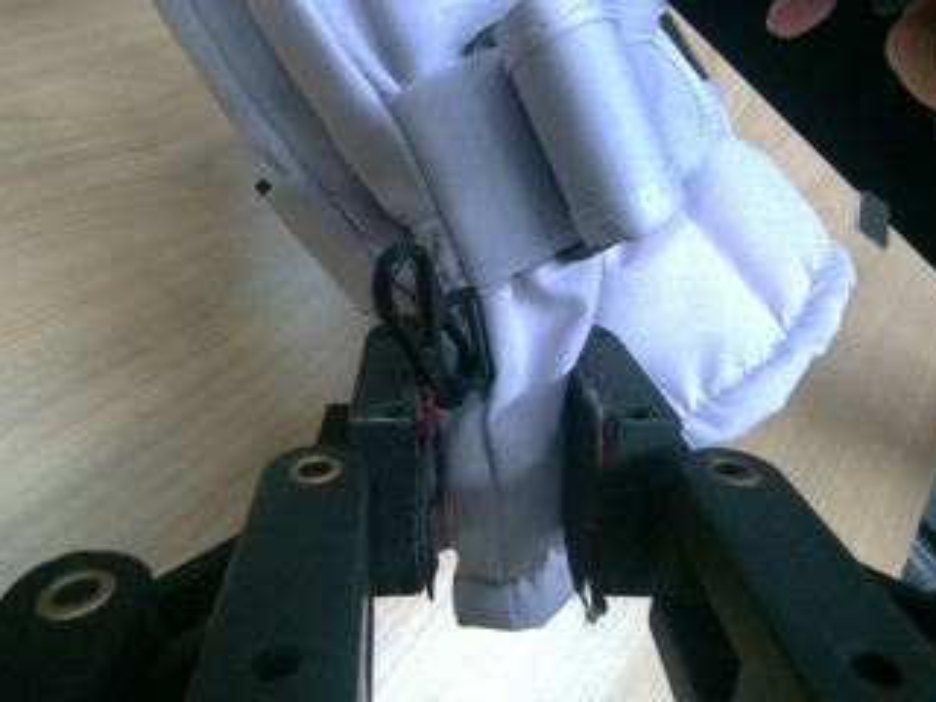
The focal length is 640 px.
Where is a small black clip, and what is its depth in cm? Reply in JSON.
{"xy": [437, 331], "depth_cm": 8.5}
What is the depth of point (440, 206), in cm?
8.1
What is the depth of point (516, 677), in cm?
19.0
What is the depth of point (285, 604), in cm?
5.4
